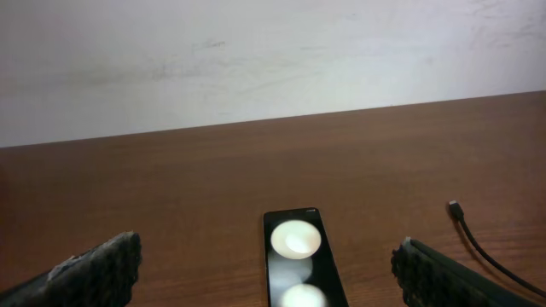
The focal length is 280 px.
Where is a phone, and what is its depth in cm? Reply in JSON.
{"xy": [304, 281], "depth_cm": 27.2}
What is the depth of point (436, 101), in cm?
64.9
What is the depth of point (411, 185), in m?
0.39
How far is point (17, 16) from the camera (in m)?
0.50
